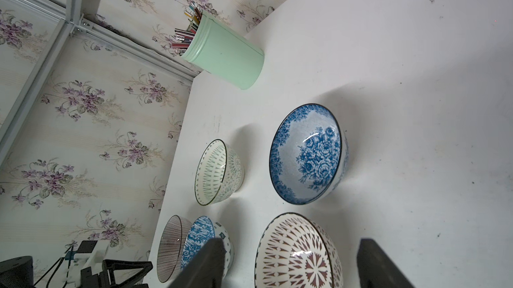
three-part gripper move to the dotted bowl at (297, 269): right 13 millimetres; down 180 millimetres; forward 105 millimetres
